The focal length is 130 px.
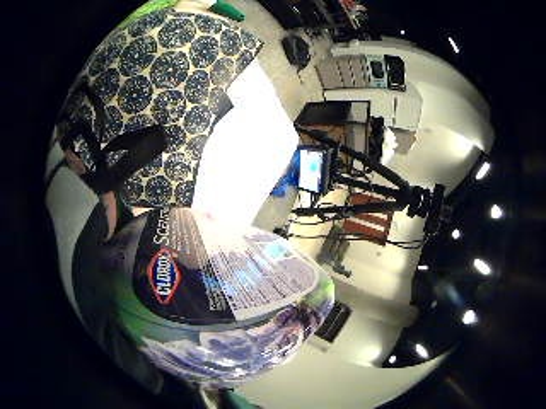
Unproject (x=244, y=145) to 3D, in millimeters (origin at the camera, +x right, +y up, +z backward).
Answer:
(-59, 94, -223)

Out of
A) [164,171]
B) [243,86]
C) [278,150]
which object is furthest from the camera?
[278,150]

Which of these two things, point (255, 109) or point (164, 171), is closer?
point (164, 171)

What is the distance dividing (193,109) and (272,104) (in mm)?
177

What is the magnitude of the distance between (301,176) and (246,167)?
17.7 centimetres

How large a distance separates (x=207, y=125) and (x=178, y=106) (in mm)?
50

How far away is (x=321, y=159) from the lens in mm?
299

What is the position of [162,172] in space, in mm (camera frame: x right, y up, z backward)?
(-145, 31, -127)

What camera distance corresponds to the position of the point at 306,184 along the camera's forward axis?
361 mm

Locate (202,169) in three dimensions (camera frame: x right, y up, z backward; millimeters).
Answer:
(-115, 42, -178)

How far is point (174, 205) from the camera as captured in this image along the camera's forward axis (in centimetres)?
15.0

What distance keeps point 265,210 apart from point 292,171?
0.129m

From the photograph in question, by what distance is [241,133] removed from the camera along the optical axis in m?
0.210

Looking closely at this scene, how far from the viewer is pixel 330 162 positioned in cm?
31.2

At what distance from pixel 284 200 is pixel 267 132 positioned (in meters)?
0.188

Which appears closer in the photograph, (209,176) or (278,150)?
(209,176)

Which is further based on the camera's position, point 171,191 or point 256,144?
point 256,144

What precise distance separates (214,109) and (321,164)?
257 mm

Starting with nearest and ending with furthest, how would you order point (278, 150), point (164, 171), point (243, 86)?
1. point (164, 171)
2. point (243, 86)
3. point (278, 150)

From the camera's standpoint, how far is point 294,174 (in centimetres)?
35.4

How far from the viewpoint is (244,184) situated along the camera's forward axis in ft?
0.813

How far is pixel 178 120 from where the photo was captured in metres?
0.106

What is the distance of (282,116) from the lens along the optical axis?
10.44 inches
